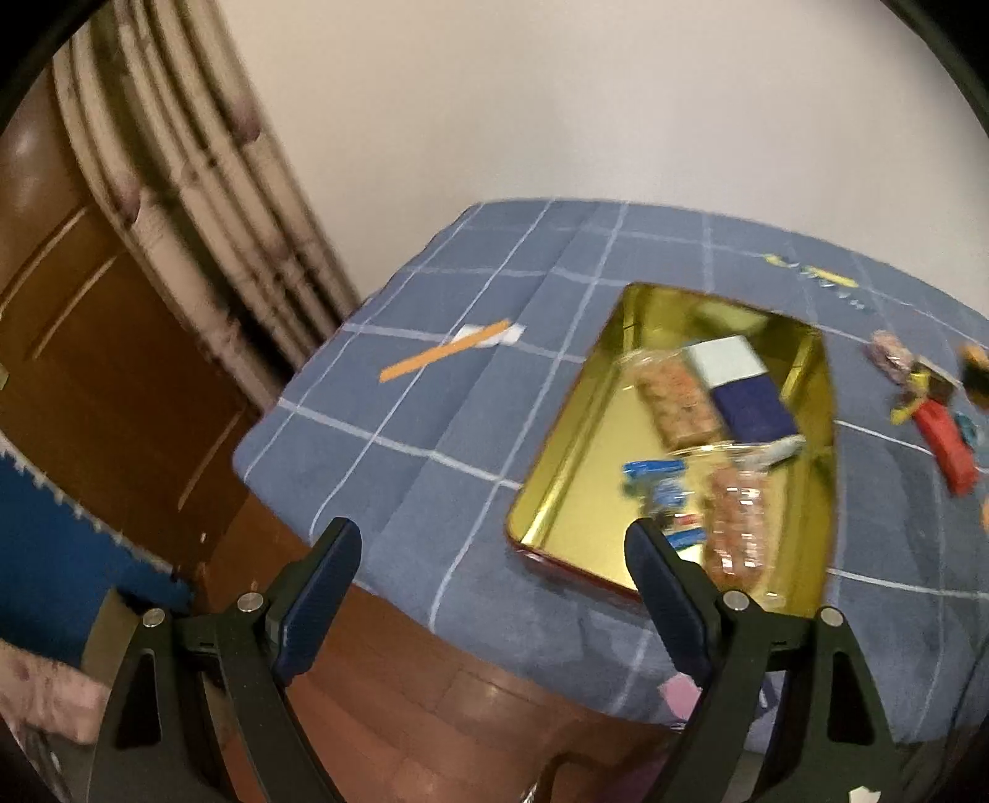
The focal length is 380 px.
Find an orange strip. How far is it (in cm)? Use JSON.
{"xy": [437, 353], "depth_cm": 36.7}
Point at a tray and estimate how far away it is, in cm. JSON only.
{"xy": [572, 511], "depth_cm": 23.4}
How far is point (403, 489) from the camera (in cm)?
27.8
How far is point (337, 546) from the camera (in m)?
0.090
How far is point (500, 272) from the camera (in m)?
0.434
